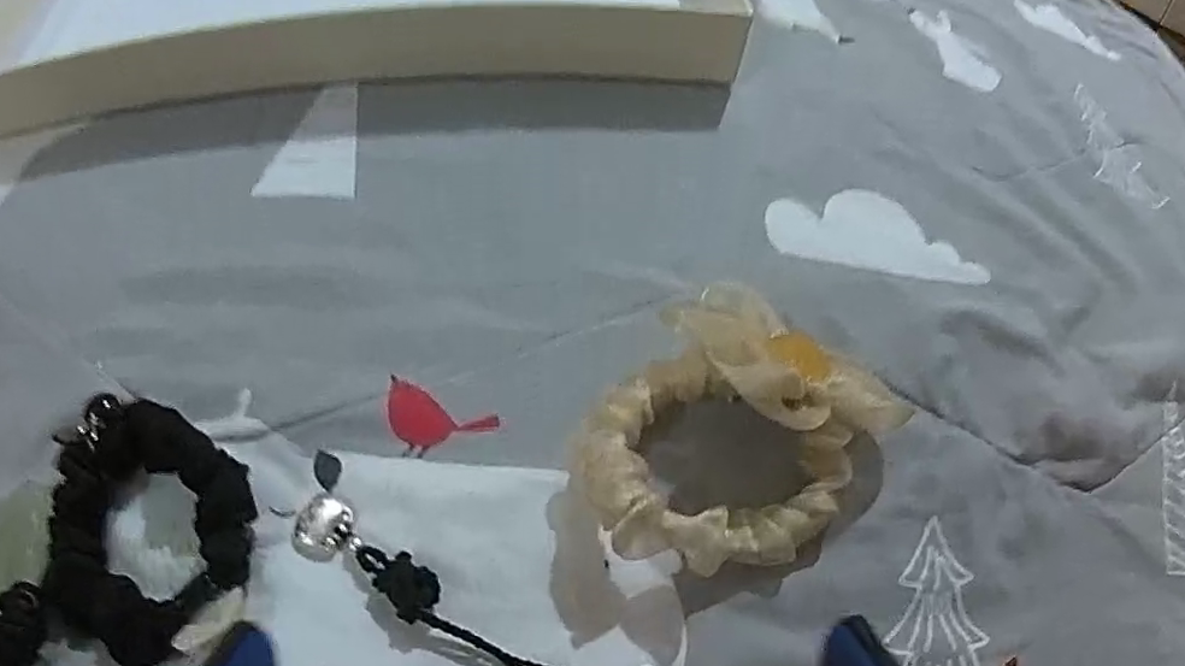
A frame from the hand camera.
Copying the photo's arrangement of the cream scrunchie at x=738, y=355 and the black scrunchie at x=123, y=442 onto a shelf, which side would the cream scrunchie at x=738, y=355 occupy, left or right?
right
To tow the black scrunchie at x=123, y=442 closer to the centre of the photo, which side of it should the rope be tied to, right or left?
right
